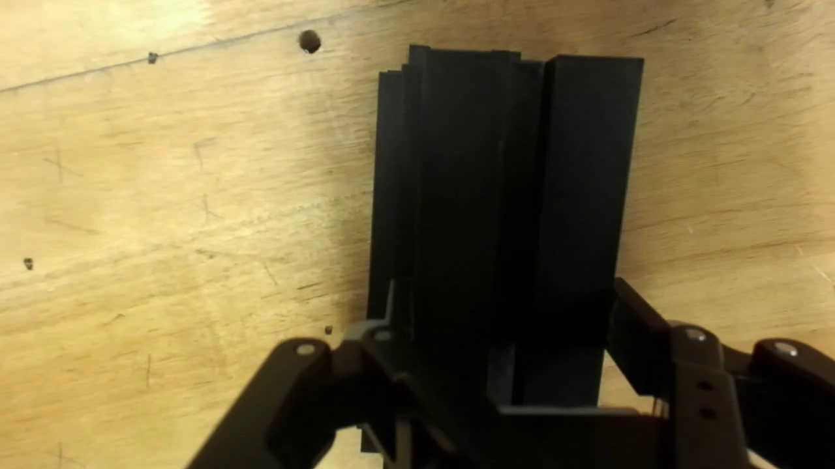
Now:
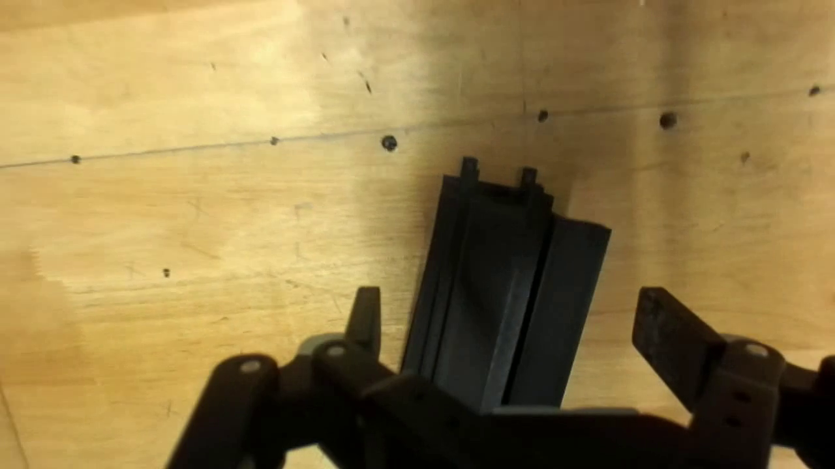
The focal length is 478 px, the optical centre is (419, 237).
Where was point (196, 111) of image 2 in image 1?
[37, 28]
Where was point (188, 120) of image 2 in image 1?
[29, 43]
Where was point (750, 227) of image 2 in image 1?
[788, 92]
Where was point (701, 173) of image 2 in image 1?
[718, 29]
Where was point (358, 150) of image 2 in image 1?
[269, 55]
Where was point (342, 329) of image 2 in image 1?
[282, 308]
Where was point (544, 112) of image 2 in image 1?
out of view
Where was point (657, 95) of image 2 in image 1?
out of view
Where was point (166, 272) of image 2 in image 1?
[27, 263]
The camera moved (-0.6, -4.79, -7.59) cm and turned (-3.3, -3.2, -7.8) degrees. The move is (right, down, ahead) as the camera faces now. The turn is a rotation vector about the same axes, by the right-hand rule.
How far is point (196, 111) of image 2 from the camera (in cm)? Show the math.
In image 1: (37, 28)
Lens distortion: small
Without the rotation = (37, 28) rotated by (3.3, 3.2, 7.8) degrees = (101, -45)
Disparity in y = -45 - 111 = -156 px
Pixels from centre = -45 - 237 = -282 px
Depth = (focal length × move down - pixels from centre × move ahead) / disparity = (478 × (-4.79) - (-282) × (-7.59)) / (-156) = (-2289.62 - 2140.38) / (-156) = -4430 / (-156) = 28.4 cm
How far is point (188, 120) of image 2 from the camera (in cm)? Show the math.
In image 1: (29, 43)
Lens distortion: small
Without the rotation = (29, 43) rotated by (3.3, 3.2, 7.8) degrees = (92, -30)
Disparity in y = -30 - 120 = -150 px
Pixels from centre = -30 - 237 = -267 px
Depth = (focal length × move down - pixels from centre × move ahead) / disparity = (478 × (-4.79) - (-267) × (-7.59)) / (-150) = (-2289.62 - 2026.53) / (-150) = -4316.15 / (-150) = 28.8 cm
